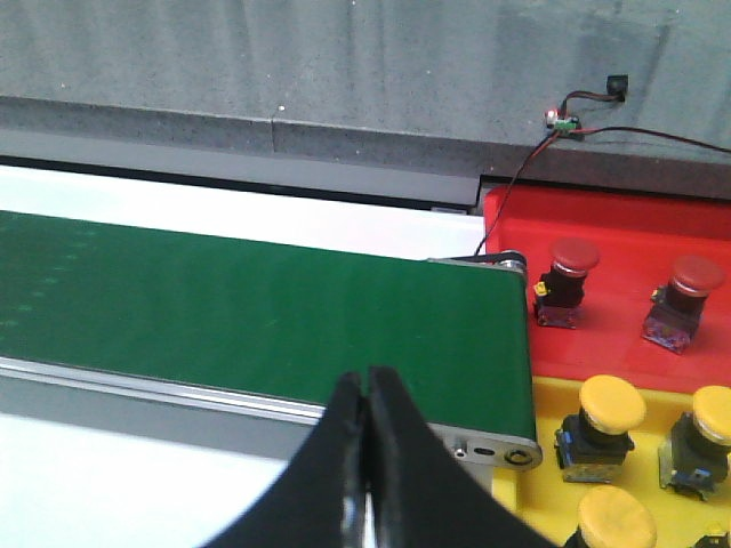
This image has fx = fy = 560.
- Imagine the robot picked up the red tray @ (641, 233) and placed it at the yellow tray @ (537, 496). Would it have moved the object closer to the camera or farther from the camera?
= closer
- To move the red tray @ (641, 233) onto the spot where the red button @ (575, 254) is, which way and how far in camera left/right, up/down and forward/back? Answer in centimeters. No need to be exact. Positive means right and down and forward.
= [-12, 2, -14]
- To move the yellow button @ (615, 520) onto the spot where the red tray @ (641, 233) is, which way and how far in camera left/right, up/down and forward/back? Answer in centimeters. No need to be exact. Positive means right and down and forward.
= [16, -16, 30]
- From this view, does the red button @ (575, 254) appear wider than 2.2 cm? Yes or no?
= Yes.
